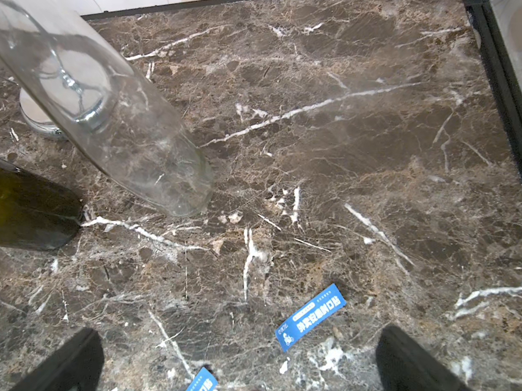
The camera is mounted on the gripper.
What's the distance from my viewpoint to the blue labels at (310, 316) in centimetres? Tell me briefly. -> Close to 28.4 centimeters.
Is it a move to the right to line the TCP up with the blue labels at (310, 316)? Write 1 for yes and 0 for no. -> 1
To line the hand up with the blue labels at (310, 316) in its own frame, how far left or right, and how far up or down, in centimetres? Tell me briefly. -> Go 7.0 centimeters to the right and 15.2 centimeters down.
